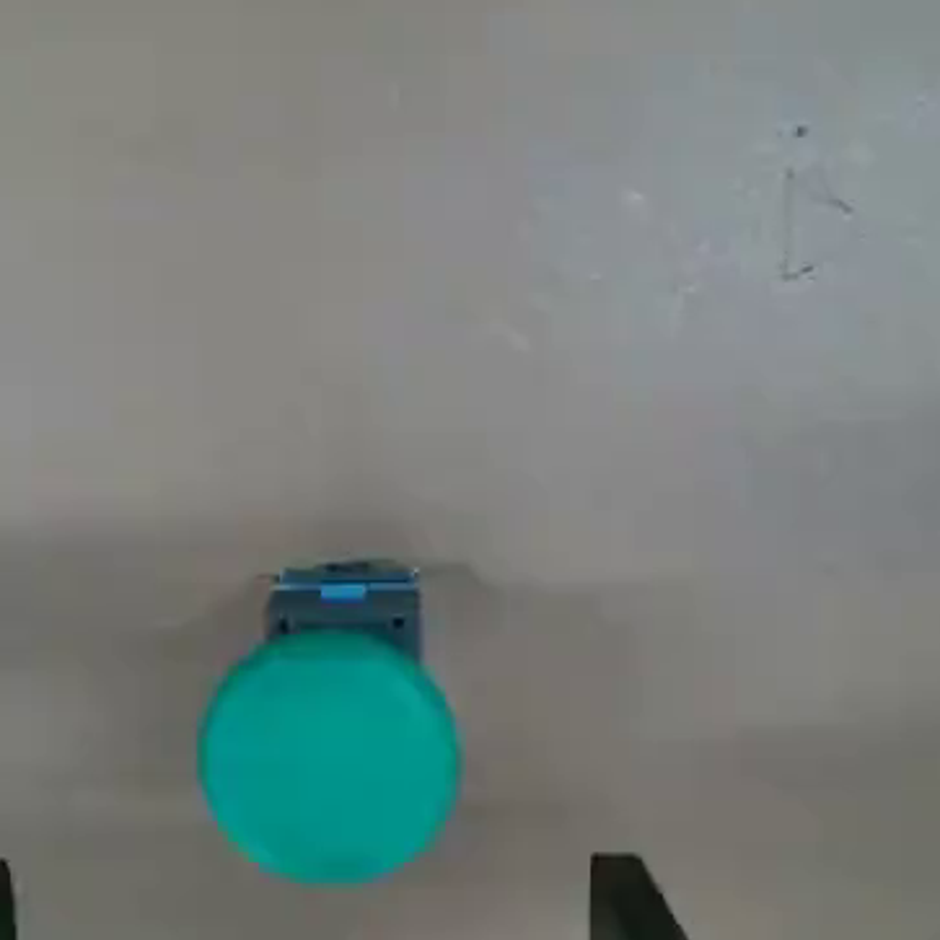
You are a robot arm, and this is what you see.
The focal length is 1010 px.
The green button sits 2.2 cm from the gripper's fingertips.
